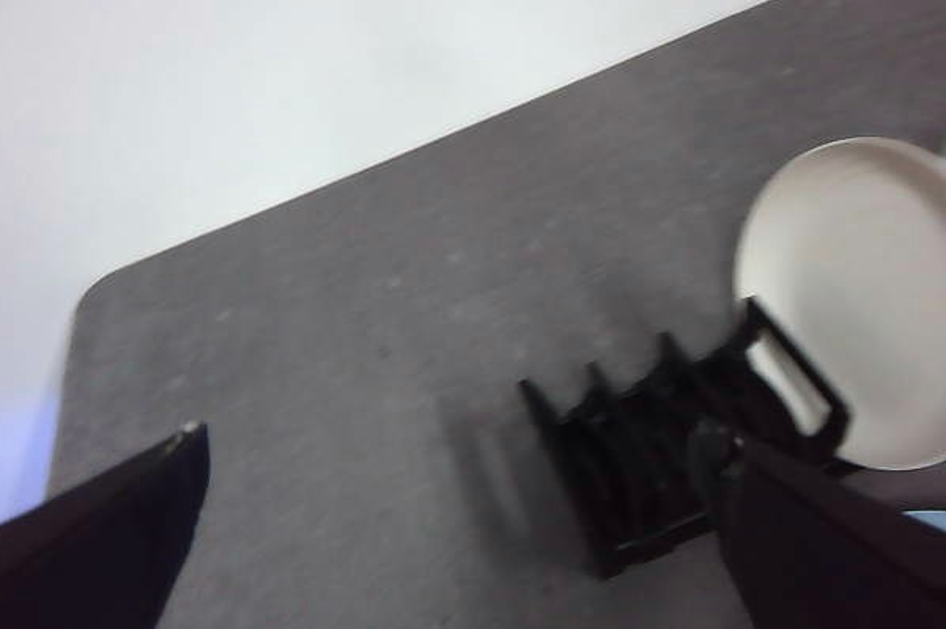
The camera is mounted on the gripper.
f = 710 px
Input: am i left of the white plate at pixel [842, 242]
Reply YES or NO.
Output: YES
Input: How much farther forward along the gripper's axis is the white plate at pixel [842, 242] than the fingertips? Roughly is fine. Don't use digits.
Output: thirty-four centimetres
